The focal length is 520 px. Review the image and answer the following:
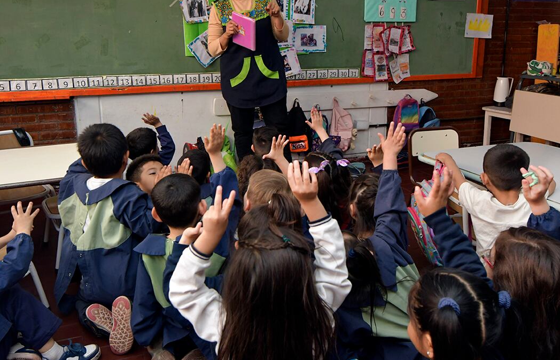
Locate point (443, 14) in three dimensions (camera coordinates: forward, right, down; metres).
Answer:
(5.27, 1.67, -1.69)

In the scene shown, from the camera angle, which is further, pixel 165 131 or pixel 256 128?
pixel 256 128

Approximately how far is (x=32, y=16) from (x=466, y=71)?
4.24m

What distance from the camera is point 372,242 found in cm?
168

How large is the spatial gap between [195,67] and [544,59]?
12.6ft

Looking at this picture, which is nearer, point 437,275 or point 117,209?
point 437,275

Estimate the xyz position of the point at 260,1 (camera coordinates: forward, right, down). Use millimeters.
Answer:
(3761, -143, -1307)

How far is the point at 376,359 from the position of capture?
6.02 feet

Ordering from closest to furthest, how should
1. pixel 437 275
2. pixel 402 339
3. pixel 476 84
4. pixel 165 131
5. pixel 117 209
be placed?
pixel 437 275 < pixel 402 339 < pixel 117 209 < pixel 165 131 < pixel 476 84

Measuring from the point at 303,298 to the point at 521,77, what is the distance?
14.3 ft

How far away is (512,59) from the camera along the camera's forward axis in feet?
18.8

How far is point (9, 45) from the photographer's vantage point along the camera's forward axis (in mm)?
3859

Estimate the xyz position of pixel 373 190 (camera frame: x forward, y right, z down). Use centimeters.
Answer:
(199, 36, 4)

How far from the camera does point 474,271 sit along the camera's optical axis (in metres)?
1.51

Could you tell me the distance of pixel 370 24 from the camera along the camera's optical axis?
5.00 m

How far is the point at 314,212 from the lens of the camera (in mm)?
1428

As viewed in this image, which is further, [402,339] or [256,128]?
[256,128]

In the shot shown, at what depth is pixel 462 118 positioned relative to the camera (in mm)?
5698

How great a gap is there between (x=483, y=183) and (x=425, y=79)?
331 centimetres

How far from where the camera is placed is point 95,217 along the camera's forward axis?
85.9 inches

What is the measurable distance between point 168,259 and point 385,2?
13.3 ft

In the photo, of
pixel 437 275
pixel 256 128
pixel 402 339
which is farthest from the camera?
pixel 256 128

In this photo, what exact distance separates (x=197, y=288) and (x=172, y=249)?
0.43 metres
